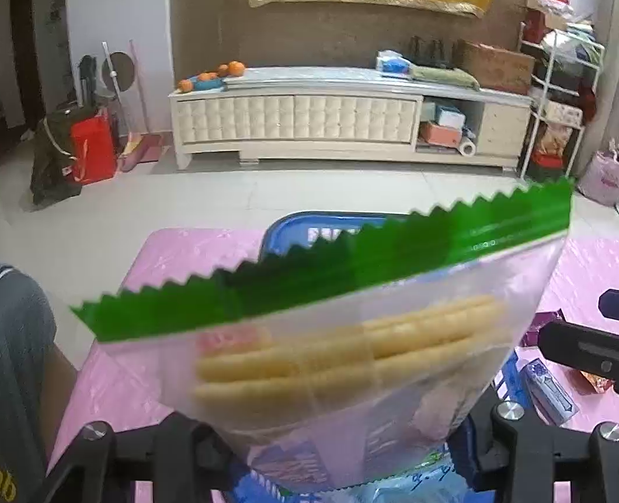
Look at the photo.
the biscuit pack at (345, 353) depth (from camera) (meters)	0.05
closest between the spot at (126, 72) and the spot at (105, 363)	spot at (105, 363)
the spot at (312, 193) distance to camera (meters)	1.36
estimated 3D distance, the biscuit pack at (345, 353) to the spot at (105, 122) (meters)	1.74
distant one of the spot at (68, 95), the spot at (105, 122)	spot at (68, 95)
